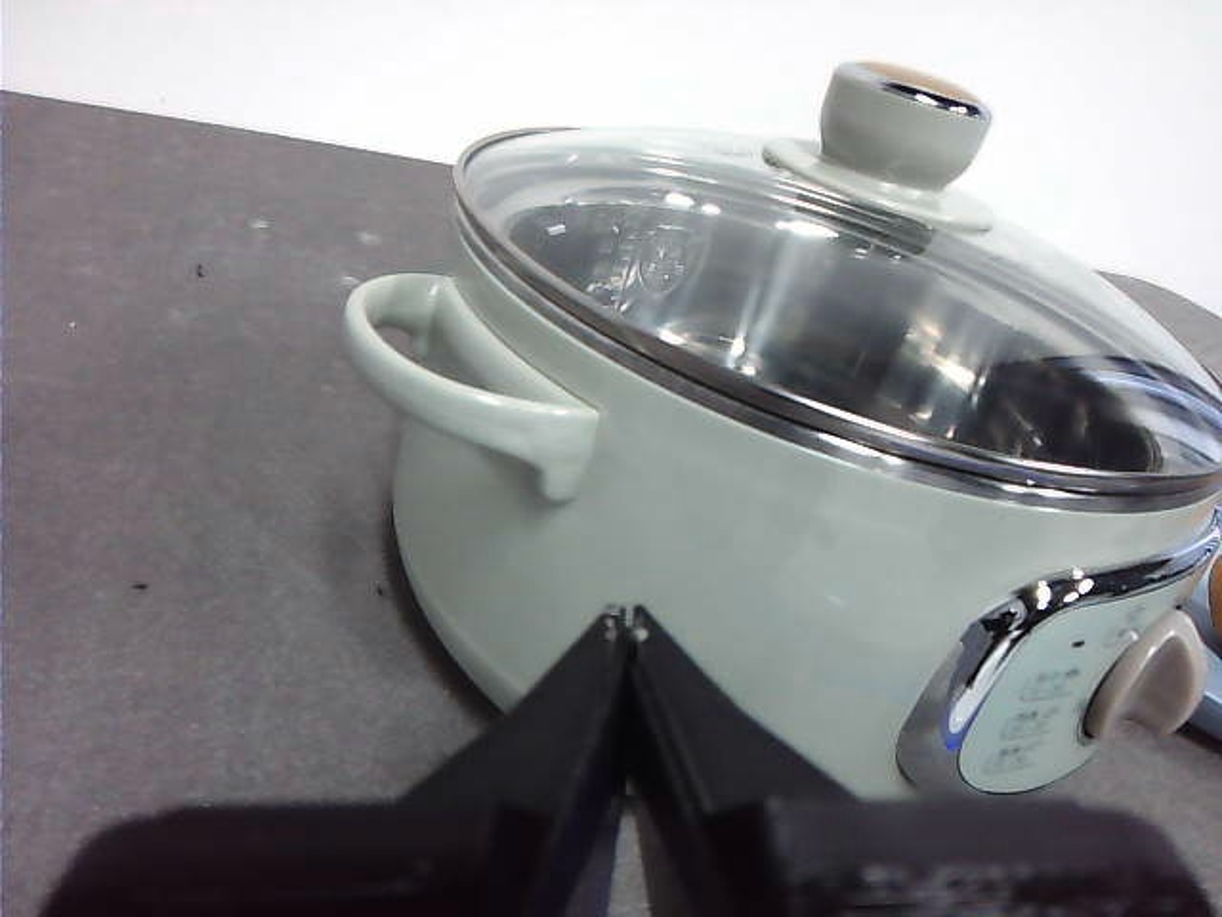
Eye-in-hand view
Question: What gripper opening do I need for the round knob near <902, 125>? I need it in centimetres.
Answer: about 3.0 centimetres

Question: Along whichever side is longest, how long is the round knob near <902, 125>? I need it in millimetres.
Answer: about 43 millimetres

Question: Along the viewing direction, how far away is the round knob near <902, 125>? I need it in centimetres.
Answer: about 22.9 centimetres

